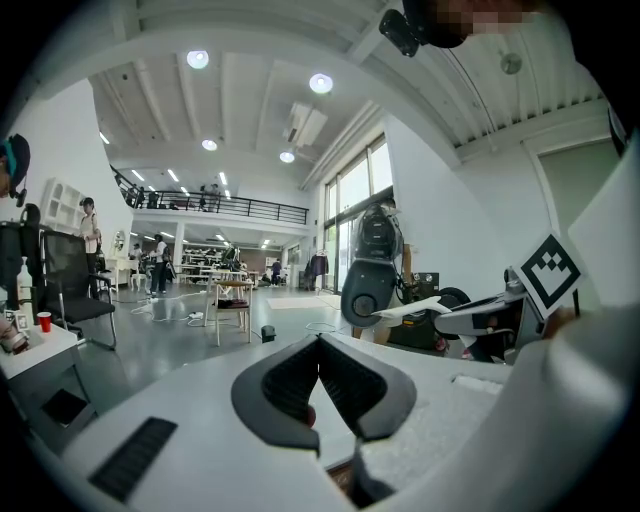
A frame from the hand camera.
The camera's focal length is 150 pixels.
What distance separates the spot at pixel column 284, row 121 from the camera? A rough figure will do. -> 400 centimeters
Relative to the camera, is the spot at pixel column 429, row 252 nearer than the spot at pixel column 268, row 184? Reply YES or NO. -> YES
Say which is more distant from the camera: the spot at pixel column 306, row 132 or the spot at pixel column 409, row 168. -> The spot at pixel column 306, row 132
